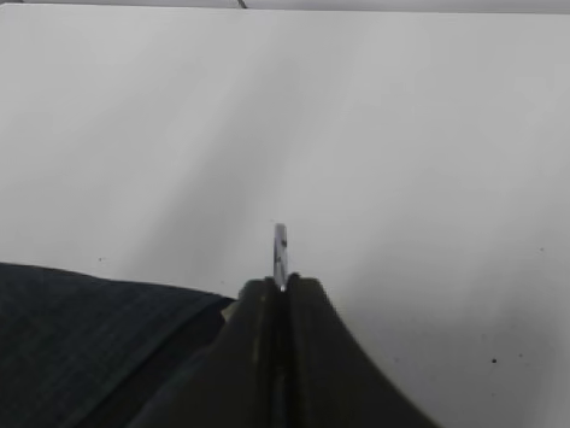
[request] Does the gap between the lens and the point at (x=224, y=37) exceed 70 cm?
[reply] no
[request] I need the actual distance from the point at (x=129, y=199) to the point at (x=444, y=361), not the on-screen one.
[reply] roughly 23.2 cm
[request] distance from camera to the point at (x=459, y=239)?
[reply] The depth is 28.1 cm.
